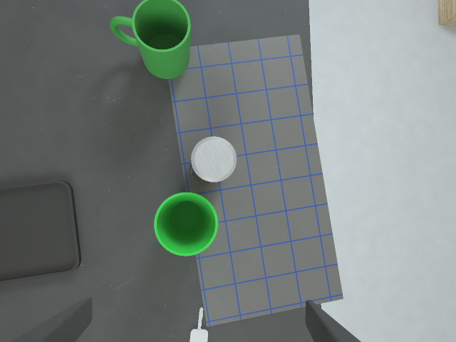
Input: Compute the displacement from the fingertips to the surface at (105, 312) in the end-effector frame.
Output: Shift 16.2 centimeters to the left, 14.7 centimeters down and 37.0 centimeters forward.
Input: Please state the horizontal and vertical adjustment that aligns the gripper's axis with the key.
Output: It needs 2.7 centimeters to the left and 17.9 centimeters down.
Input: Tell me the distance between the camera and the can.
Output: 41.8 centimeters.
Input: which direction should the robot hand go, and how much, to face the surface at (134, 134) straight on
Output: 12.4 centimeters to the left and 11.1 centimeters up.
